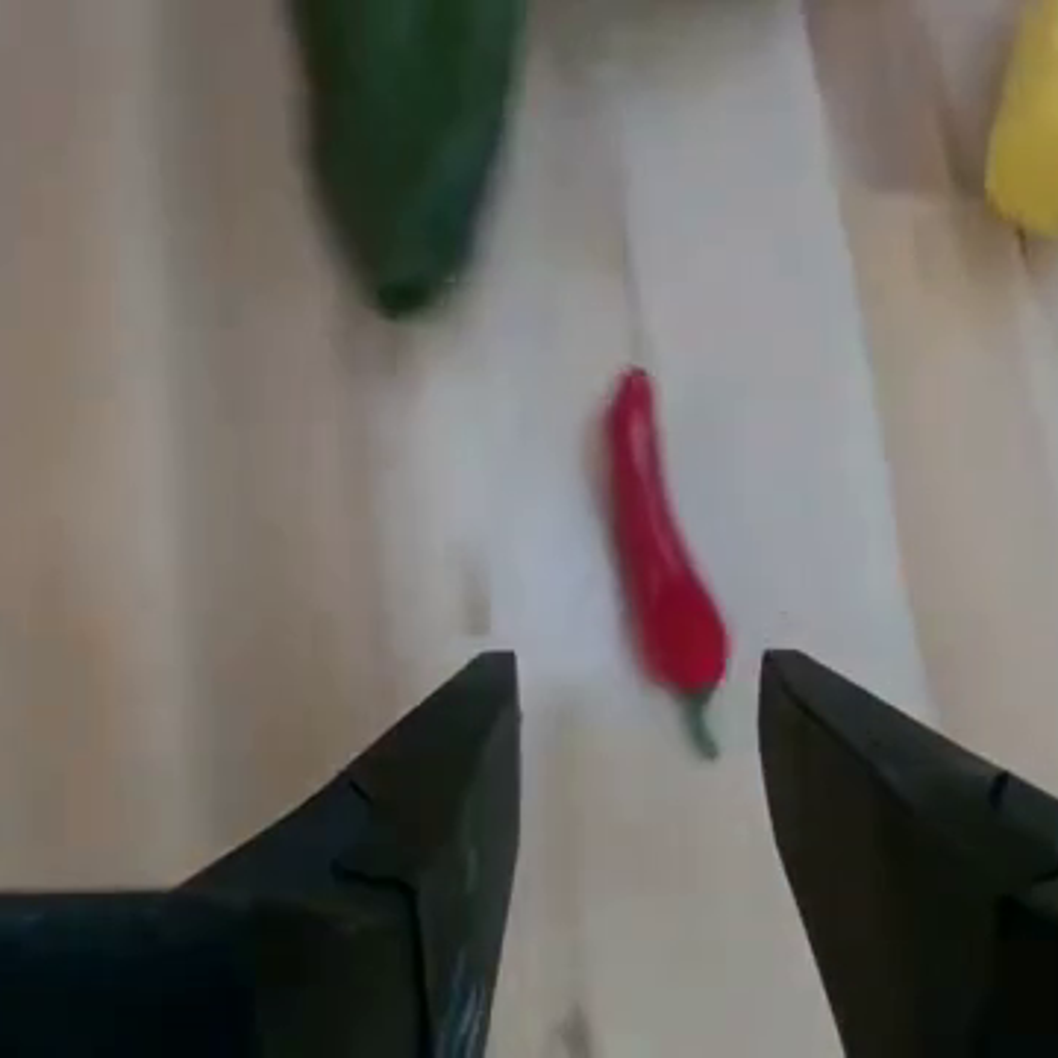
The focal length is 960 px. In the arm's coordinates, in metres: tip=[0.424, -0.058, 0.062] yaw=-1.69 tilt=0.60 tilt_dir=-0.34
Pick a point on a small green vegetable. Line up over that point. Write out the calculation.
Small green vegetable: pixel (409, 60)
Spot straight below the gripper: (559, 717)
Offset right in the image ~ -0.030 m
Offset up in the image ~ 0.106 m
Image right, in the arm's axes = (cos(yaw), sin(yaw)) = (cos(-1.69), sin(-1.69)) = (-0.119, -0.993)
Image up, in the arm's axes = (-sin(yaw), cos(yaw)) = (0.993, -0.119)
Move = offset right * image right + offset up * image up = -0.030 * (-0.119, -0.993) + 0.106 * (0.993, -0.119) = (0.109, 0.017) m
Target = tip + move = (0.424, -0.058) + (0.109, 0.017) = (0.533, -0.041) m
Distance to move = sqrt(0.109**2 + 0.017**2) = 0.110 m
Lined up before moving (within 0.02 m)? 0.110 >= 0.02, so no
